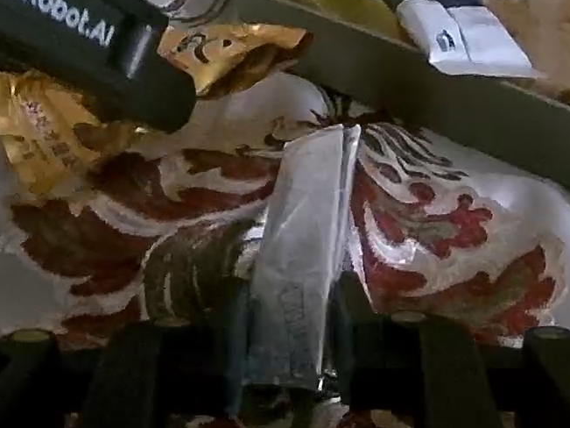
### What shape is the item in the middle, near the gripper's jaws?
Long, narrow and roughly rectangular

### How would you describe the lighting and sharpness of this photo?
The lighting is rather dim and the picture is somewhat soft and grainy.

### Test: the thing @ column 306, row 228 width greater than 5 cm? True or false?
false

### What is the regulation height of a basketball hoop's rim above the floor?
A regulation basketball rim is 10 feet, or about 3.05 metres, above the floor.

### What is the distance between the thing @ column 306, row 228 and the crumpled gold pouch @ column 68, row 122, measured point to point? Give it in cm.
7 cm or so.

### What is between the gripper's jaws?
A slim, shiny, translucent grey packet is between the jaws.

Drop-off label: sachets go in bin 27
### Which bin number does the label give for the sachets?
The label says the sachets go in bin 27.

